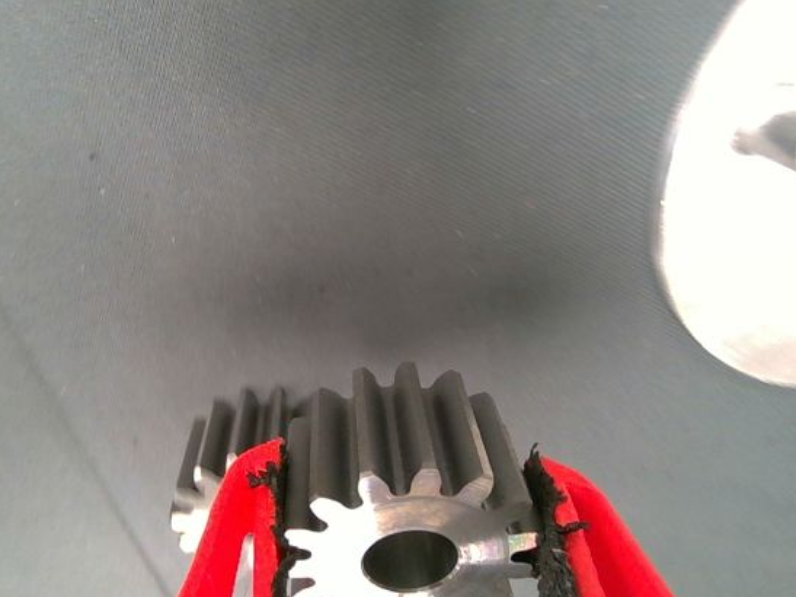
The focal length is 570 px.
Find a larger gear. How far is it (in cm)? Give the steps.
Position in the image: (409, 514)
Edge pixels: (287, 499), (530, 499)
Size in pixels = 530 − 287 = 243 px
Actual size ≈ 3.6 cm
Depth = focal length × actual size / size in pixels = 570 × 3.6 / 243 = 8.4 cm
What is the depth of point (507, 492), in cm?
8.3
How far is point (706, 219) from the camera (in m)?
0.145
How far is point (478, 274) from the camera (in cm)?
15.5
